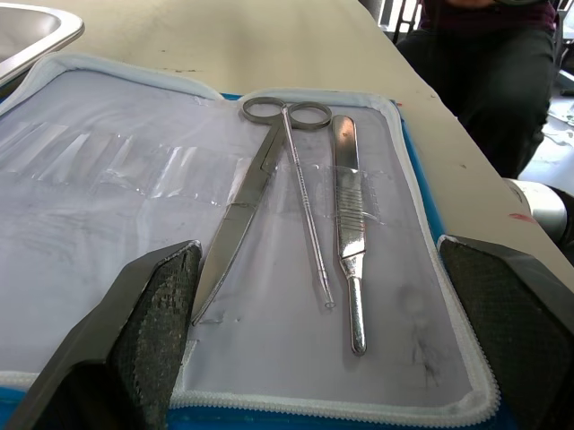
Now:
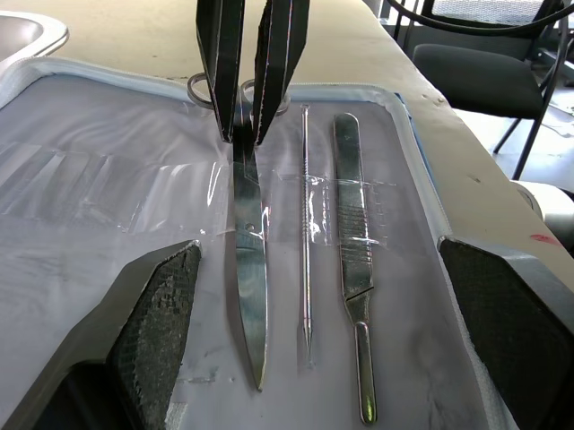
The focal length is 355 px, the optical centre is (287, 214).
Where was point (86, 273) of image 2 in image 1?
[110, 230]
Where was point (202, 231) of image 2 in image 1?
[213, 202]
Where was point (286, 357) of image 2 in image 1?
[286, 303]
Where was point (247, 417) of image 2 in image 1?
[252, 347]
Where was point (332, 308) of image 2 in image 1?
[328, 266]
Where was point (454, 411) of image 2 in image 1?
[432, 348]
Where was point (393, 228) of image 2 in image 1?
[385, 204]
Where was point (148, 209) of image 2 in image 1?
[165, 181]
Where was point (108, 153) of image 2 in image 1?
[128, 134]
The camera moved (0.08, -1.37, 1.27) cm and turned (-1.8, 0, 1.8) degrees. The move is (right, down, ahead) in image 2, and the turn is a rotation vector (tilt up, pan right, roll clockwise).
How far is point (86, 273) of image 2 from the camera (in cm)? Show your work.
In image 1: (110, 230)
Lens distortion: small
Without the rotation = (110, 230) rotated by (1.8, 0, -1.8) degrees = (111, 224)
Shift in y = 224 − 273 = -49 px
Pixels from centre = 224 − 214 = 10 px
Depth = (focal length × move down − pixels from centre × move ahead) / shift = (355 × (-1.37) − 10 × 1.27) / (-49) = (-486.35 − 12.7) / (-49) = -499.05 / (-49) = 10.2 cm
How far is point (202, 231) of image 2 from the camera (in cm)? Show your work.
In image 1: (213, 202)
Lens distortion: small
Without the rotation = (213, 202) rotated by (1.8, 0, -1.8) degrees = (212, 193)
Shift in y = 193 − 231 = -38 px
Pixels from centre = 193 − 214 = -21 px
Depth = (focal length × move down − pixels from centre × move ahead) / shift = (355 × (-1.37) − (-21) × 1.27) / (-38) = (-486.35 − (-26.67)) / (-38) = -459.68 / (-38) = 12.1 cm
